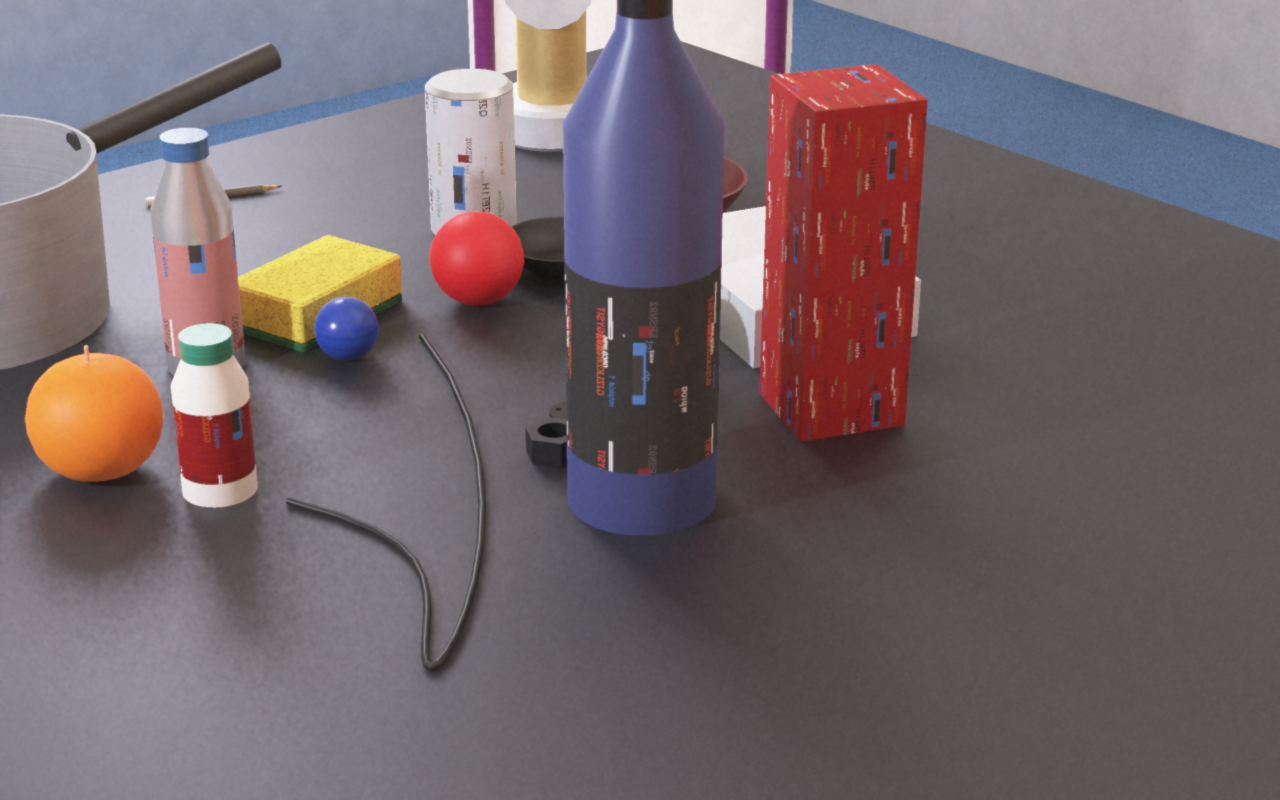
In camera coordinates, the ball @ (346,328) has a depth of 1.37 m.
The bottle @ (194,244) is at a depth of 1.32 m.
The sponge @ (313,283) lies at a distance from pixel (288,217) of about 0.22 m.
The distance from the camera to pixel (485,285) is 1.44 m.
